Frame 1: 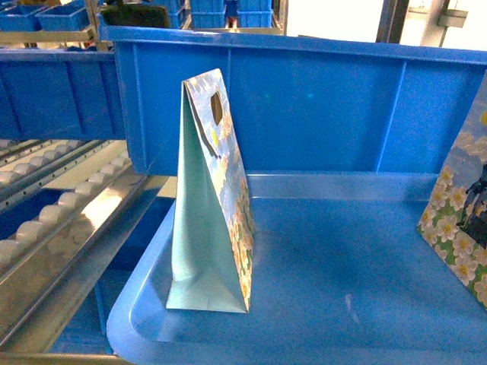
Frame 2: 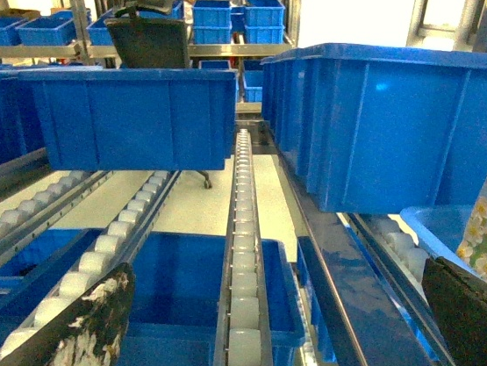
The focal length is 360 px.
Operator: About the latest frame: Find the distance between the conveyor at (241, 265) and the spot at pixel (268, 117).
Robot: I get 58.8 centimetres.
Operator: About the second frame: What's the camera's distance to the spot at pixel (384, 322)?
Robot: 21.3 centimetres, roughly.
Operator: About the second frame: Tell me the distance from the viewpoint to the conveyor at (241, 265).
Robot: The depth is 33.8 centimetres.
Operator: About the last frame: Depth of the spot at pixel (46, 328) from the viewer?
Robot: 7.2 centimetres or so.
